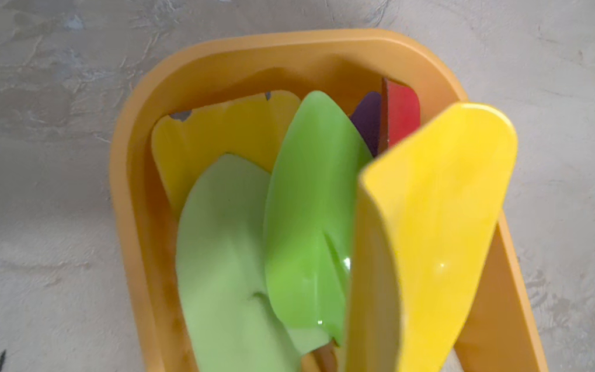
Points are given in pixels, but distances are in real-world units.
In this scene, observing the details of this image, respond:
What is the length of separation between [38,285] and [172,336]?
73 mm

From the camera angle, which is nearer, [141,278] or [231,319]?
[141,278]

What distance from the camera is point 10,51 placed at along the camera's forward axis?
7.88 inches

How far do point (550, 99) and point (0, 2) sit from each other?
354 millimetres

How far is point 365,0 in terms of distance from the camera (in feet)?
0.857

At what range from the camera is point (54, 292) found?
0.189 meters

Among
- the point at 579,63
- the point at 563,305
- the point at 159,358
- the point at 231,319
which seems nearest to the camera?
the point at 159,358

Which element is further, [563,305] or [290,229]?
[563,305]

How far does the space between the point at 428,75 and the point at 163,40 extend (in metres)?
0.140

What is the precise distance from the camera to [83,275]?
0.192m

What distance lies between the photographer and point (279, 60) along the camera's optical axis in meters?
0.175

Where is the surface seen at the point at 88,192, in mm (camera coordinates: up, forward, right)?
(-3, 199, -96)

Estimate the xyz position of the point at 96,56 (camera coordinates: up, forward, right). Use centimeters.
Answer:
(6.0, 20.9, -9.7)

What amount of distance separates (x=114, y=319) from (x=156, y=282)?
0.190ft

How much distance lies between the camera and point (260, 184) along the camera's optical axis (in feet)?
0.598

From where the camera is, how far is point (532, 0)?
30.8cm

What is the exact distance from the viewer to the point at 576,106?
0.300 m

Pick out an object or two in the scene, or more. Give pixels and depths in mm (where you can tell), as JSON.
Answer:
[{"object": "yellow shovel", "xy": [432, 233]}, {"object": "box", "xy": [128, 208], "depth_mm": 141}]
